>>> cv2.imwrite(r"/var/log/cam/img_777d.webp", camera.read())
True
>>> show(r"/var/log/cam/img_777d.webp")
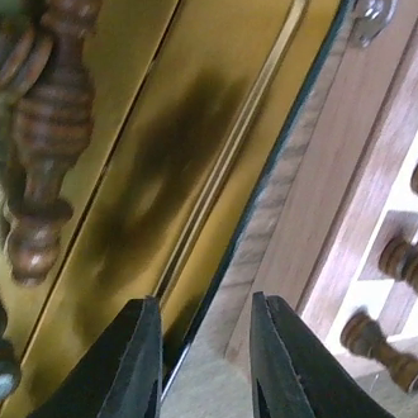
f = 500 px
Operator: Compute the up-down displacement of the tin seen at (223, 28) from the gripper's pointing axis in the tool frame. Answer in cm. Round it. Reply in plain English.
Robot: Moving 5 cm up aligns it.
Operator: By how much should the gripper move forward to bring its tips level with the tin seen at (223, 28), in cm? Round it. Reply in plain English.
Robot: Approx. 4 cm.
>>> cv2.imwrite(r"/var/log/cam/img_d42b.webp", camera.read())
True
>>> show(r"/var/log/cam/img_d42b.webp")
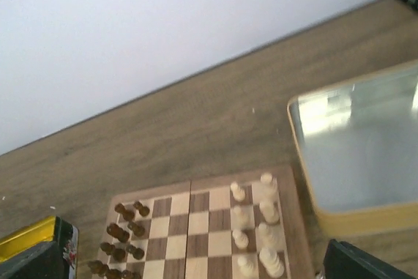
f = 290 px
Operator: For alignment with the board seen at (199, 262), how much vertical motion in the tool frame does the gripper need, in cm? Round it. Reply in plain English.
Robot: Looks like 19 cm down.
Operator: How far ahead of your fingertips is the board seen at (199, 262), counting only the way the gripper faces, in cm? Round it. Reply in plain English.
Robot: About 19 cm, forward only.
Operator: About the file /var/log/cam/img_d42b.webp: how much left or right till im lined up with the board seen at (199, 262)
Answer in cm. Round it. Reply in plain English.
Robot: Best guess: 1 cm right.
